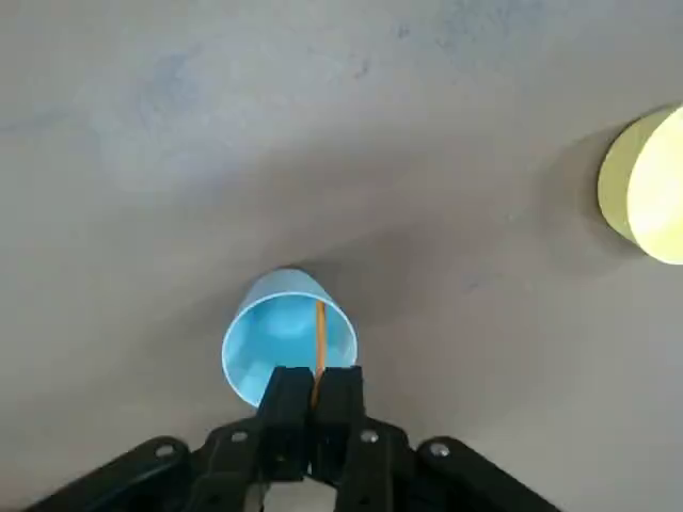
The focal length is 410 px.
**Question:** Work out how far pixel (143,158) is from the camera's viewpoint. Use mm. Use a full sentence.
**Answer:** From the lens, pixel (143,158) is about 267 millimeters away.

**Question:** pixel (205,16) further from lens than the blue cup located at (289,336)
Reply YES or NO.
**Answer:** NO

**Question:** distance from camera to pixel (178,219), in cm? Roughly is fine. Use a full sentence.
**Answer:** Pixel (178,219) appears at a camera distance of 28 centimeters.

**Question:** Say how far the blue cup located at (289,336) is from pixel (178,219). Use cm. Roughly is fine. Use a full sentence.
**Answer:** The actual distance between the blue cup located at (289,336) and pixel (178,219) is close to 12 centimeters.

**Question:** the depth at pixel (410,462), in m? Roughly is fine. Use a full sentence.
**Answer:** Looking through the camera, pixel (410,462) is about 0.10 meters away.

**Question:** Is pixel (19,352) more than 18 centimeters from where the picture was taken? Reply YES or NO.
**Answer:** YES

